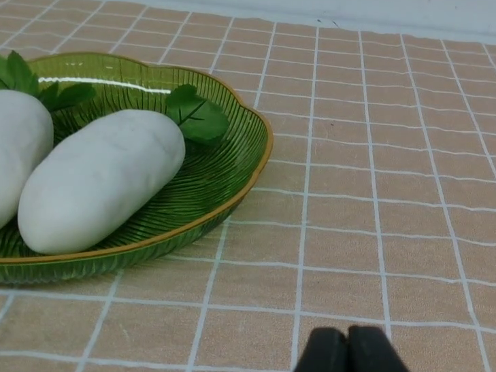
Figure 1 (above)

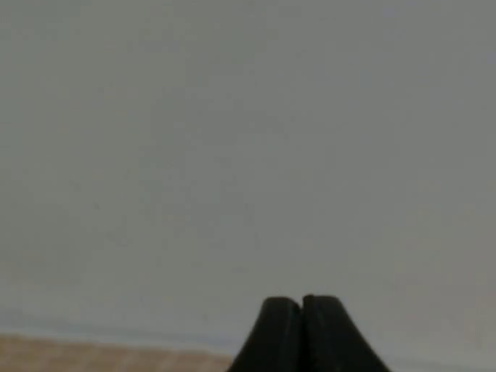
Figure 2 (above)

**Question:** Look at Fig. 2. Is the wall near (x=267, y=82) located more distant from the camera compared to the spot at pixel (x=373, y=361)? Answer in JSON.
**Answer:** {"estimate": true}

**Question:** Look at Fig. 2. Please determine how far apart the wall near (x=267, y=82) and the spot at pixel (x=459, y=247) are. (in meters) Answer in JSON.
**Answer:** {"estimate_m": 0.219}

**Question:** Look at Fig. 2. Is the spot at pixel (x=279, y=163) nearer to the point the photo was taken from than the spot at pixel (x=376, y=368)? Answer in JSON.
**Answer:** {"estimate": false}

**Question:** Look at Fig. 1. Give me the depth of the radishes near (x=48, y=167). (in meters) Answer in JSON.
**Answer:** {"estimate_m": 0.351}

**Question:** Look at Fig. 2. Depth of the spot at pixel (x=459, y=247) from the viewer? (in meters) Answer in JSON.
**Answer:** {"estimate_m": 0.568}

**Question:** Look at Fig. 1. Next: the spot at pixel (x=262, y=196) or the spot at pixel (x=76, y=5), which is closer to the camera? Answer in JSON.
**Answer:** {"estimate": "spot at pixel (x=262, y=196)"}

